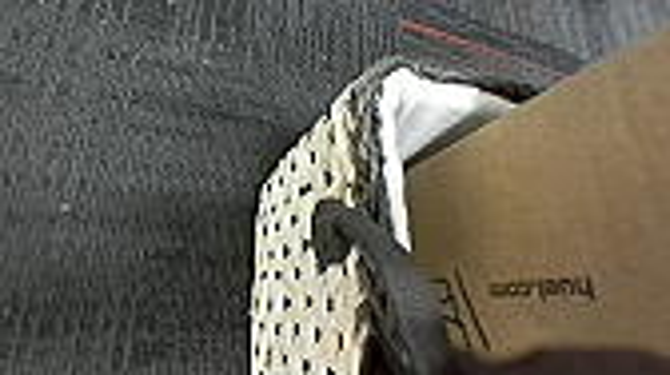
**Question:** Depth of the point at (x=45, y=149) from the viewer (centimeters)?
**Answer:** I'd say 24.8 cm.

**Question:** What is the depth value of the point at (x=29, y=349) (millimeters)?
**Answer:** Roughly 215 mm.

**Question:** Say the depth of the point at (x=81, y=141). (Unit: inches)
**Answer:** It's 10.2 in away.

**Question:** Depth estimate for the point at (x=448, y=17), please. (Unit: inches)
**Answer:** Estimated at 18.6 in.

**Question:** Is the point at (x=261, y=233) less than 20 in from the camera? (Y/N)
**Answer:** Y

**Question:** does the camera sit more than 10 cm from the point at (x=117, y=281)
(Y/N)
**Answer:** Y

